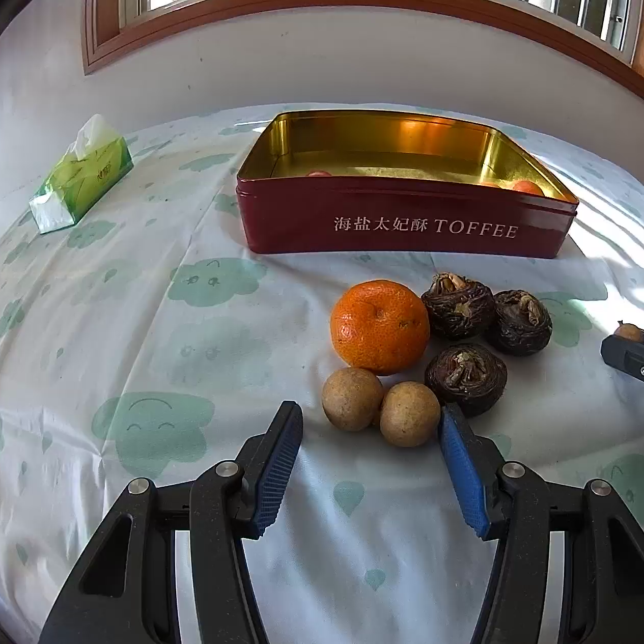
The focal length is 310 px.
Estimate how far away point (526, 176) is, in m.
0.244
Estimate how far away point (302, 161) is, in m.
0.279
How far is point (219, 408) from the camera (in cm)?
12.4
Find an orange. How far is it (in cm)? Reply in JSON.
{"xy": [380, 320], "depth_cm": 12.2}
